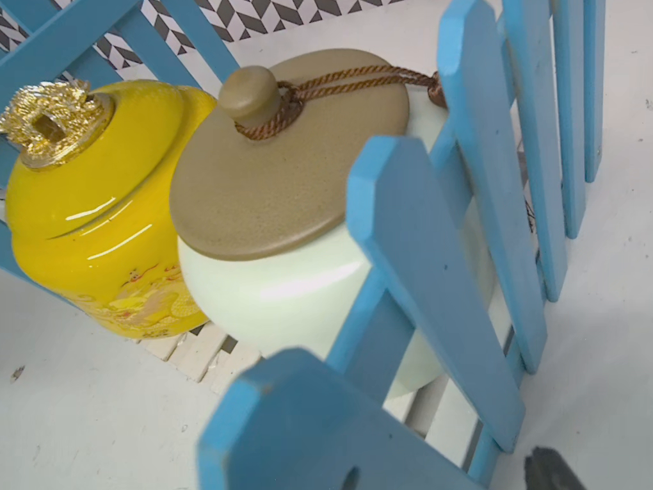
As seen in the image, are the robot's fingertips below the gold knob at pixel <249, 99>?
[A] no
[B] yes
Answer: B
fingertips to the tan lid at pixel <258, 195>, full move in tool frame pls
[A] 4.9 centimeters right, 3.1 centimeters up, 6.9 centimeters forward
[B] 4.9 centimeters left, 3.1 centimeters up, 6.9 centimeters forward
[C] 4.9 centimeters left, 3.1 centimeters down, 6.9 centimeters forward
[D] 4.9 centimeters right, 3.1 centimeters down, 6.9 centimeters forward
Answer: B
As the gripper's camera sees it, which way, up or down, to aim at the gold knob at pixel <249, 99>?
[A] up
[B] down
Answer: A
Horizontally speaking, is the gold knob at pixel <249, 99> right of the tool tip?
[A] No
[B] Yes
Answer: A
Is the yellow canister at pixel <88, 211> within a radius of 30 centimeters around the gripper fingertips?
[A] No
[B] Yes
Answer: B
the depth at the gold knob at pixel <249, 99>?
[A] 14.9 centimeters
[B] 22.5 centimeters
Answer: A
